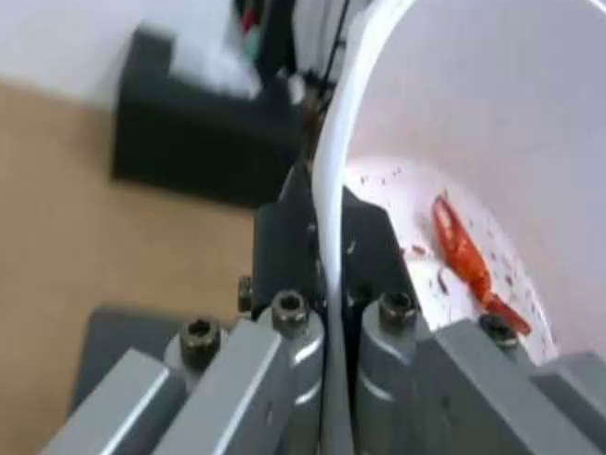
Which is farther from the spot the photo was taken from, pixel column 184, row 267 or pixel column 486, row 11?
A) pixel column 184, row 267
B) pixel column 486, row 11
A)
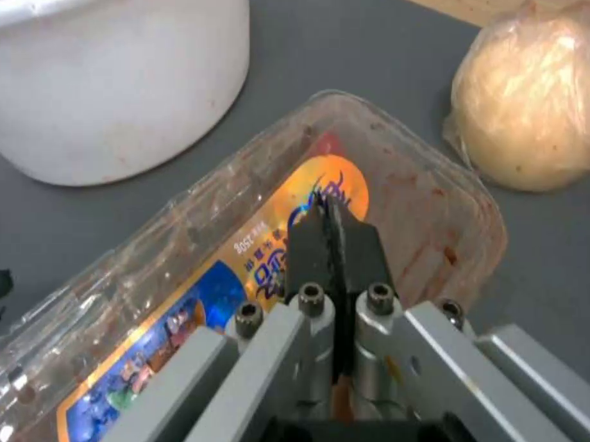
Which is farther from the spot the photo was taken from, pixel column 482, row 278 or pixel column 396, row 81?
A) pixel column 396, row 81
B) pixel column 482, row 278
A)
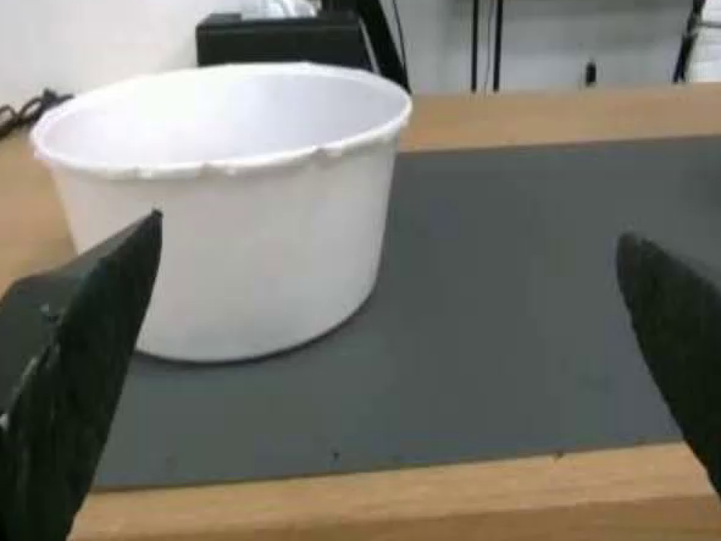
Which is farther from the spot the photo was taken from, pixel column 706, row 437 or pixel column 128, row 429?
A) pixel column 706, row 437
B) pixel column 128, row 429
B)
